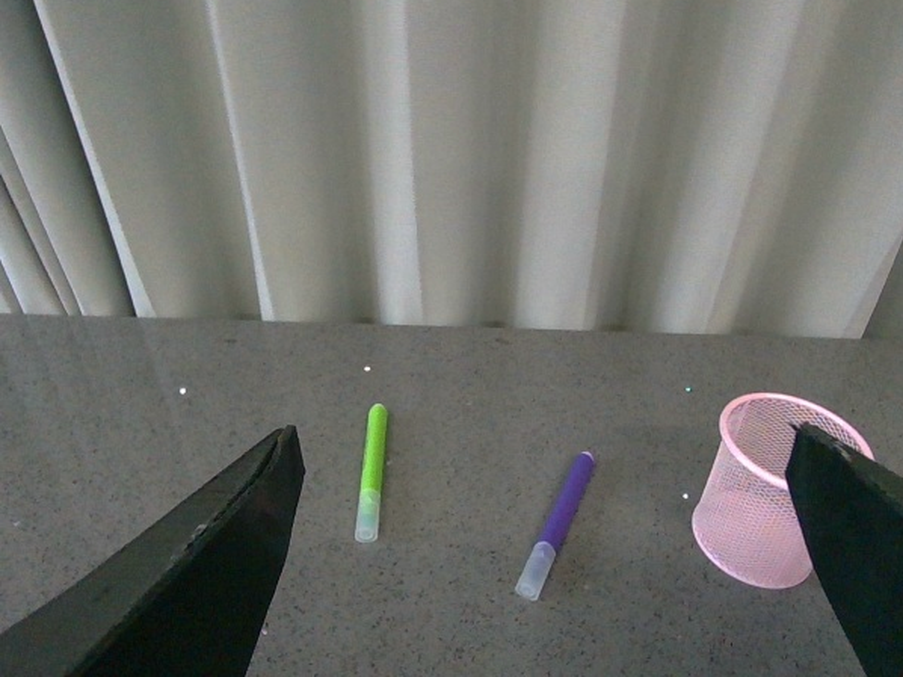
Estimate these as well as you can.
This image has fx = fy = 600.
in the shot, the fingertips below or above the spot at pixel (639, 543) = above
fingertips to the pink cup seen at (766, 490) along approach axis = 176 millimetres
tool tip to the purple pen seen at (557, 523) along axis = 219 millimetres
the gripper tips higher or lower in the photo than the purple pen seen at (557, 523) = higher
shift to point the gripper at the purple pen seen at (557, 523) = 45 millimetres to the right, then 265 millimetres down
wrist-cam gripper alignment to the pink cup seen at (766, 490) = 156 millimetres to the right, then 189 millimetres down
